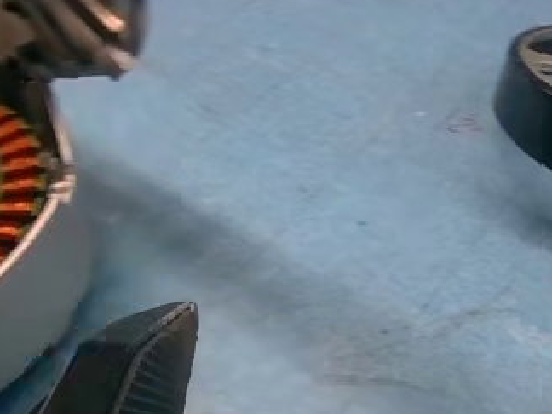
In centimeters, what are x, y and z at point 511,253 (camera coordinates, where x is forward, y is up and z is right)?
(17.4, -1.2, 6.2)

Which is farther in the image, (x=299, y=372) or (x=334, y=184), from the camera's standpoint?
(x=334, y=184)

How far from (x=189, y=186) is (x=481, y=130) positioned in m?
0.094

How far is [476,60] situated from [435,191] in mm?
76

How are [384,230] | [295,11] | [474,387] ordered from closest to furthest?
1. [474,387]
2. [384,230]
3. [295,11]

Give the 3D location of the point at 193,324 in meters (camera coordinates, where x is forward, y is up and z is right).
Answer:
(0.106, -0.019, -0.013)

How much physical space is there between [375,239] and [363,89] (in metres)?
0.071

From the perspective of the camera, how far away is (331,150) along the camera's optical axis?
0.205m

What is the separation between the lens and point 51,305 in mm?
140

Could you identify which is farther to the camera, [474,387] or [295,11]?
[295,11]

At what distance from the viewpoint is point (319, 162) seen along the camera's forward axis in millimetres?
201

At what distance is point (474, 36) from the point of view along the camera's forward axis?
0.838 feet

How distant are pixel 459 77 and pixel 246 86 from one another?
74mm

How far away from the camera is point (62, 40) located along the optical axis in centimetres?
13.6

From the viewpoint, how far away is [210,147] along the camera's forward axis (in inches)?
8.12

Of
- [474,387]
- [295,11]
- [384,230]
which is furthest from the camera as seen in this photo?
[295,11]

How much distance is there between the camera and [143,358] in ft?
0.263

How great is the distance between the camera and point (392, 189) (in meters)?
0.192

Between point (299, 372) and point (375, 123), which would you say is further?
point (375, 123)

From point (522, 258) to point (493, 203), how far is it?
2.1 centimetres

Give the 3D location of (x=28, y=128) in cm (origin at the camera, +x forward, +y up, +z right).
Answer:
(15.5, 1.7, -5.5)

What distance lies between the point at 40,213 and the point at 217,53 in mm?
124

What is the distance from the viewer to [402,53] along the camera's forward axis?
24.6 cm
